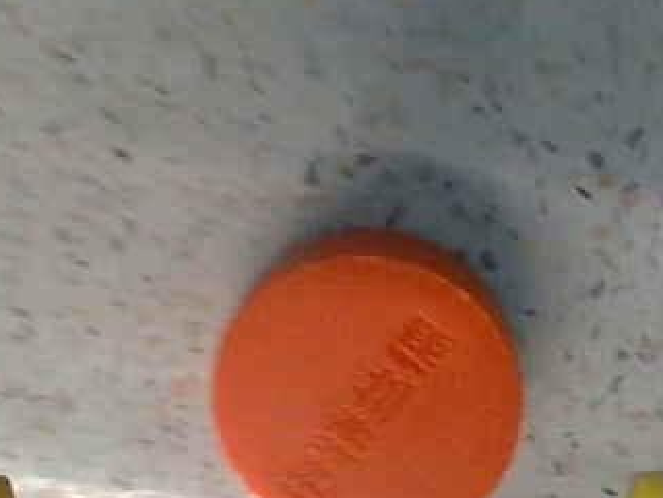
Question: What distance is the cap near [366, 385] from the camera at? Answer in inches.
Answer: Close to 5.1 in.

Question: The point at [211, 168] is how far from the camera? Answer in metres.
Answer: 0.143 m.

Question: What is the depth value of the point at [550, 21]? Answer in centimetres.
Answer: Close to 13.1 cm.

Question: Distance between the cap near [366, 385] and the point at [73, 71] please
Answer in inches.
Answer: Approximately 3.0 in.

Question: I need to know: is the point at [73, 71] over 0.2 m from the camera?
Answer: no

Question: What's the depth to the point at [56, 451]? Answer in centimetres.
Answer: The depth is 15.9 cm.

